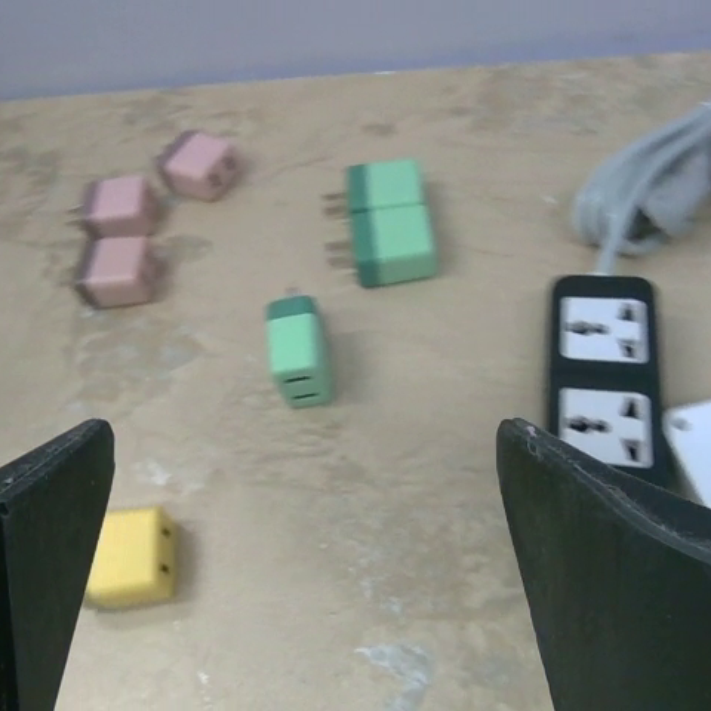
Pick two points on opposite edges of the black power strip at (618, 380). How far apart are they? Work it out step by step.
Physical size ≈ 4.7 cm
Edges: (549, 387), (660, 377)
Size in the image = sqrt((660 - 549)^2 + (387 - 377)^2) = 111 px
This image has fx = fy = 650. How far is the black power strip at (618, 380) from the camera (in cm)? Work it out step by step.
Depth = focal length * physical size / size in the image = 650 * 4.7 / 111 = 27.5 cm
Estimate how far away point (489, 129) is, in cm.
43.6
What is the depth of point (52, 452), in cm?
11.9
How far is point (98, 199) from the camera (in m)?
0.439
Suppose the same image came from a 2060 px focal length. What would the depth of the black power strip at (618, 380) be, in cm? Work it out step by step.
Depth = focal length * physical size / size in the image = 2060 * 4.7 / 111 = 87.2 cm
